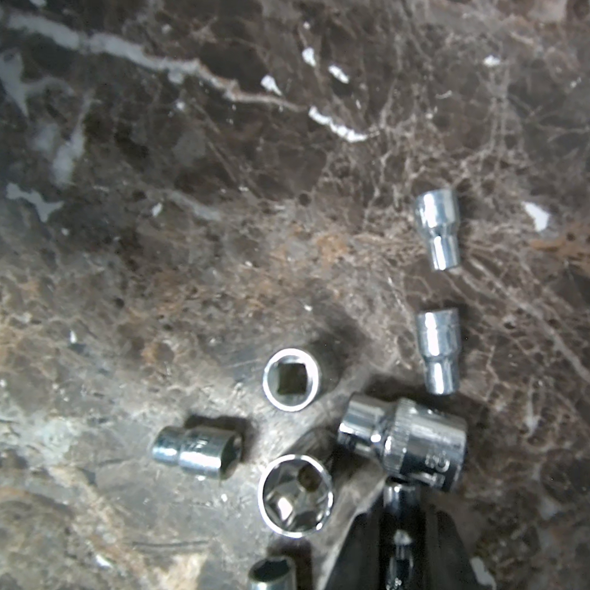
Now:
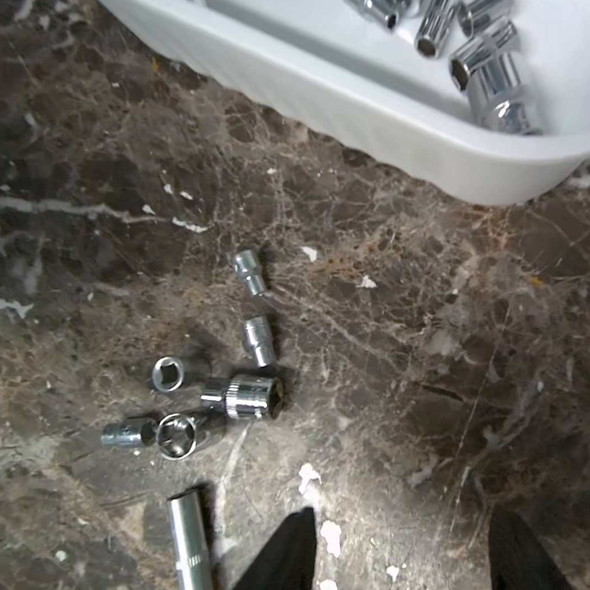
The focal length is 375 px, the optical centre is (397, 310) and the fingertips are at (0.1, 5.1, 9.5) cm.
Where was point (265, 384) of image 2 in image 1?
[456, 435]
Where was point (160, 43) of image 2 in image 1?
out of view
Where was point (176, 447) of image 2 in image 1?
[282, 501]
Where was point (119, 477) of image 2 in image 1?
[167, 506]
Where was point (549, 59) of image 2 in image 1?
out of view
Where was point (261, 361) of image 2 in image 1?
[440, 384]
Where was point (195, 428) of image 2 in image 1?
[322, 478]
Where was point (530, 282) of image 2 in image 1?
out of view
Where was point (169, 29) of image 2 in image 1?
out of view
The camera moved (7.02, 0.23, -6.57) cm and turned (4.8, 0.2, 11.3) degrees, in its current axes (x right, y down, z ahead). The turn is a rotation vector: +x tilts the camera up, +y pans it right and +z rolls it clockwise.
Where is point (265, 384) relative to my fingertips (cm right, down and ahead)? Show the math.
Match in image 1: (456, 435)
Lens distortion: small
Without the rotation = (456, 435) rotated by (-4.8, -0.2, -11.3) degrees = (484, 456)
Parallax in x = 484 − 265 = 219 px
Pixels from centre = 484 − 397 = 87 px
Depth = (focal length × move right − pixels from centre × move ahead) / parallax = (375 × 7.02 − 87 × (-6.57)) / 219 = (2632.5 − (-571.59)) / 219 = 3204.09 / 219 = 14.6 cm
Right of the camera ≈ -5.1 cm
Down from the camera ≈ 2.7 cm
From the fingertips = (right, down, depth) − fingertips = (-5.1, 2.7, 14.6) − (0.1, 5.1, 9.5) = (-5.2, -2.4, 5.1) cm
Between the fingers? no
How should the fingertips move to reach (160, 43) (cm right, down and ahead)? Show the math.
Match in image 1: out of view, so can't triangulate
Estimated depth ≈ 15.4 cm
Right of the camera ≈ -9.7 cm
Down from the camera ≈ -10.3 cm
From the fingertips = (right, down, depth) − fingertips = (-9.7, -10.3, 15.4) − (0.1, 5.1, 9.5) = (-9.8, -15.4, 5.9) cm
Between the fingers? no
